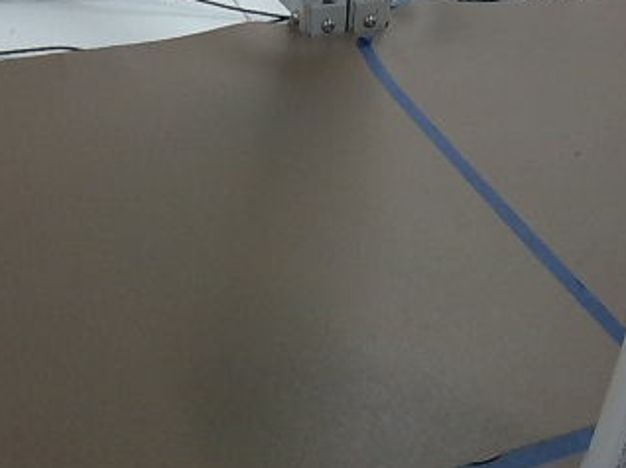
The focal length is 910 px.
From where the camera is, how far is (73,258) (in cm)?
44.9

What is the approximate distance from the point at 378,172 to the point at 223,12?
1.533 ft

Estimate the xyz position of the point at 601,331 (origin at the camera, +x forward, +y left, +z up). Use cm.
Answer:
(41.9, -13.3, -4.5)

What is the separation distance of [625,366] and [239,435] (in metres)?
0.162

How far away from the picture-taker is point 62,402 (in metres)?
0.377

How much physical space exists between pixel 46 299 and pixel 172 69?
8.97 inches

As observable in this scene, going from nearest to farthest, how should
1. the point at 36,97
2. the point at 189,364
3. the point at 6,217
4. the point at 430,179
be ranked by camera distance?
the point at 189,364 < the point at 6,217 < the point at 430,179 < the point at 36,97

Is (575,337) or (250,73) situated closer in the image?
(575,337)

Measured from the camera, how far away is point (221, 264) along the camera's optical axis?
0.449 m

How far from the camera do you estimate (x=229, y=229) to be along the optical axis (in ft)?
1.546

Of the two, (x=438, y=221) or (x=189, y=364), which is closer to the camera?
(x=189, y=364)

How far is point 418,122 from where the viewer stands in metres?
0.561

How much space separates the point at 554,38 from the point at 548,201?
21.4cm

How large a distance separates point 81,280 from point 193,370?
0.265ft

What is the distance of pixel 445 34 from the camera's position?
2.166 feet

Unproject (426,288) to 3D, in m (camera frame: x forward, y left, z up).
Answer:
(0.440, -0.055, -0.026)

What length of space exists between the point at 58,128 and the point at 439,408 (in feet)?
0.950

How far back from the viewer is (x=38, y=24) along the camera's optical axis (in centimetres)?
88.6

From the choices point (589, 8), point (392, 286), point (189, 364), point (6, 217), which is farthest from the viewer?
point (589, 8)

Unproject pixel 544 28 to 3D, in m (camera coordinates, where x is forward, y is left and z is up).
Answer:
(0.677, -0.174, 0.155)

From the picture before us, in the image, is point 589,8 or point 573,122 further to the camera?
point 589,8

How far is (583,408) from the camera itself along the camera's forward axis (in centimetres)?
38.3

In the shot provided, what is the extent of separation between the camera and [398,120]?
22.13 inches
